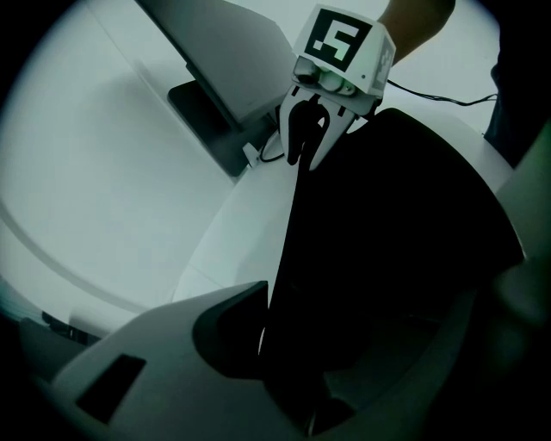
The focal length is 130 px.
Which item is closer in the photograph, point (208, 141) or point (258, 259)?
point (258, 259)

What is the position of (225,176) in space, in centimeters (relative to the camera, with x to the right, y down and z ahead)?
(-12.4, -10.2, 28.9)

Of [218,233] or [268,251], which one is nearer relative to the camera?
[268,251]

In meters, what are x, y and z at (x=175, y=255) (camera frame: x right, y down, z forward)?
(-0.202, 0.073, 0.214)

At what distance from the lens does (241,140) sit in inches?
11.51

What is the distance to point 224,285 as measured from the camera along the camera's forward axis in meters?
0.15

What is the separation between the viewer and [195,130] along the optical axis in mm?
197

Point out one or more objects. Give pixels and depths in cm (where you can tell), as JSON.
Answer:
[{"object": "mat", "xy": [388, 241]}, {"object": "dark stand", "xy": [215, 120], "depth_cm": 22.0}]

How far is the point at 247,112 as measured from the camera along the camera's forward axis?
18.3 cm

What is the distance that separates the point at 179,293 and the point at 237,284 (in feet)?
0.47

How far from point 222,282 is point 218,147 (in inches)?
10.18

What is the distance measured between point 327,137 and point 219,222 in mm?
235

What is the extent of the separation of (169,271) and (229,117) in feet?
0.97

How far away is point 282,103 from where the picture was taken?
14.6cm

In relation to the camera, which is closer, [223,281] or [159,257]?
[223,281]

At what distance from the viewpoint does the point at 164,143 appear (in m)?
0.18

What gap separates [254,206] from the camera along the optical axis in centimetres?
22.5

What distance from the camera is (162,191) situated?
193 mm
